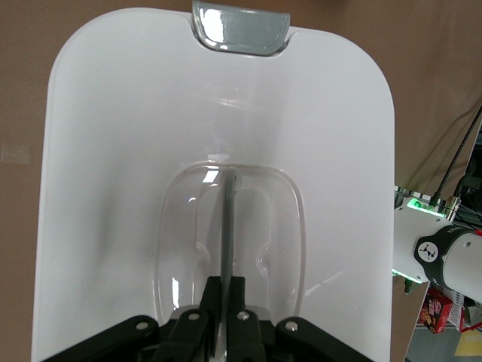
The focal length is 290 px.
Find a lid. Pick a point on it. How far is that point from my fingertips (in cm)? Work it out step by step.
Where the fingertips would meet: at (225, 294), depth ≈ 16.4 cm
Lid: at (218, 113), depth ≈ 19.0 cm
Forward = object depth - fingertip depth = 19.0 - 16.4 = 2.6 cm
Right of the fingertips ≈ -0.6 cm
Down from the fingertips ≈ -10.8 cm
Total distance = √(forward² + right² + down²) = √(2.6² + (-0.6)² + (-10.8)²) = 11.1 cm
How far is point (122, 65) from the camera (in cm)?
17.3
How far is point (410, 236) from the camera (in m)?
0.58
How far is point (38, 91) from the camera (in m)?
0.37
